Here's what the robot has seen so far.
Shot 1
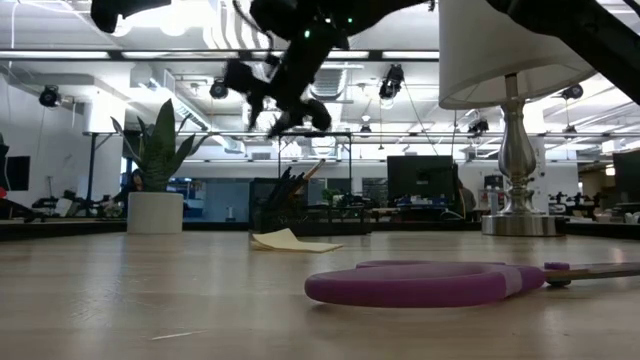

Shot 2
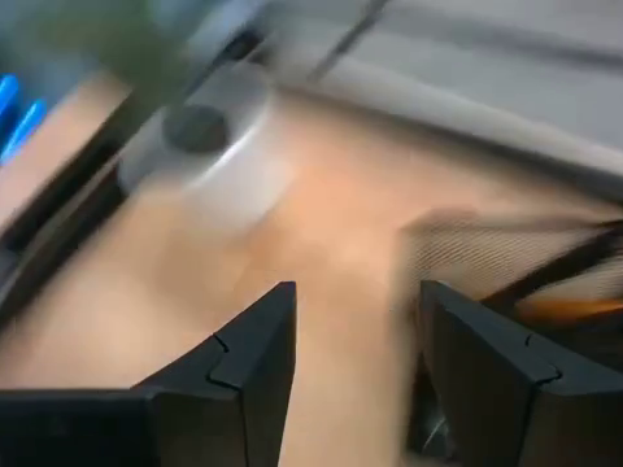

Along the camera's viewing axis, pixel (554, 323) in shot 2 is 211 millimeters out.
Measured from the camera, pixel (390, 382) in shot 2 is 257 millimeters away.
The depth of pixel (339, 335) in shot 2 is 280 millimeters.
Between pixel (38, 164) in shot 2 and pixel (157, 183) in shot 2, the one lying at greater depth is pixel (38, 164) in shot 2.
